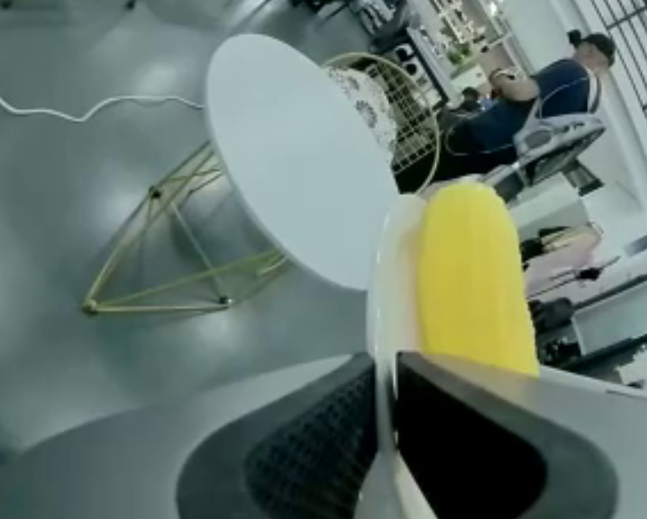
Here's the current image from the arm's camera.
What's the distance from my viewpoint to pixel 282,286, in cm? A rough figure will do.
Approximately 132 centimeters.
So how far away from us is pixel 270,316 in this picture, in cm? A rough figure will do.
About 123 centimeters from the camera.
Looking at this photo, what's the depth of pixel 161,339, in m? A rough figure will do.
0.91 meters.
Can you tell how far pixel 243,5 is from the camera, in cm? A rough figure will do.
Estimated at 181 centimeters.
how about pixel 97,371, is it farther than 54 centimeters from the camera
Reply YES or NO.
YES
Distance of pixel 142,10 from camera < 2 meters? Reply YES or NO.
YES
